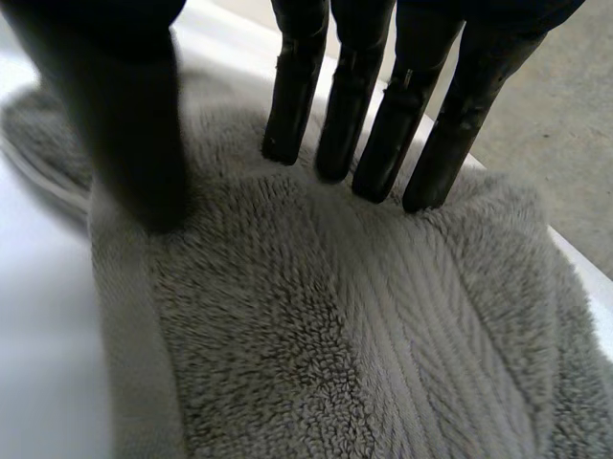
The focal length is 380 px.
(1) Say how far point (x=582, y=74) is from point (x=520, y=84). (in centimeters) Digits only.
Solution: 9.1
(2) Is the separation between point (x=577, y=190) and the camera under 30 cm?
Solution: No
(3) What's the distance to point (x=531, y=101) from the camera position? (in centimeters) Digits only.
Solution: 63.6
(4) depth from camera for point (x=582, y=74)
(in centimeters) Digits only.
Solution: 58.1
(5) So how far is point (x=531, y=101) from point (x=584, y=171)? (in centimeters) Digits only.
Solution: 15.0
